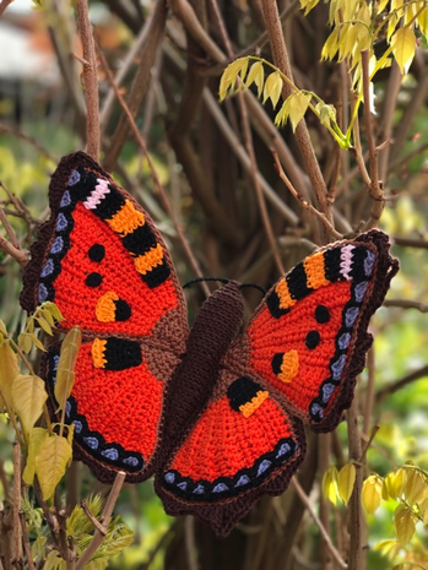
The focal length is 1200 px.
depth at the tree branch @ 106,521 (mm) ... 975
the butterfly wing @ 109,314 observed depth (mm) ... 1087
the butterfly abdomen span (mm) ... 173
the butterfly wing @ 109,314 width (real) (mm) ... 144
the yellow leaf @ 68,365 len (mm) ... 69
